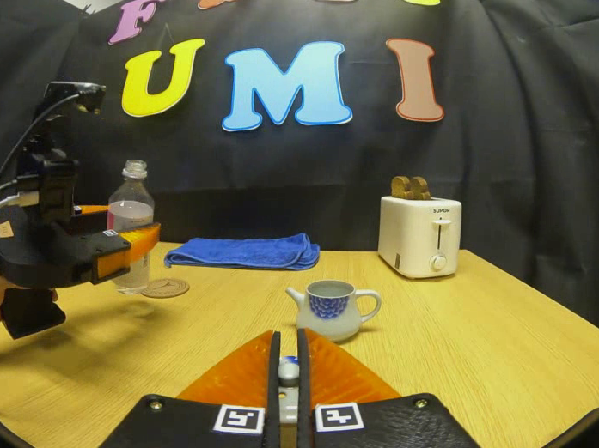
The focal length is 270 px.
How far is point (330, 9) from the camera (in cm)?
63.0
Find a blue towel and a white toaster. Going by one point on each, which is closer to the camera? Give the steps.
Blue towel: at (286, 253), depth ≈ 58.4 cm
White toaster: at (419, 221), depth ≈ 44.7 cm
Comparison: 44.7 < 58.4
Closer to the camera: white toaster
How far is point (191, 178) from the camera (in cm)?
72.6
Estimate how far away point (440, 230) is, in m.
0.44
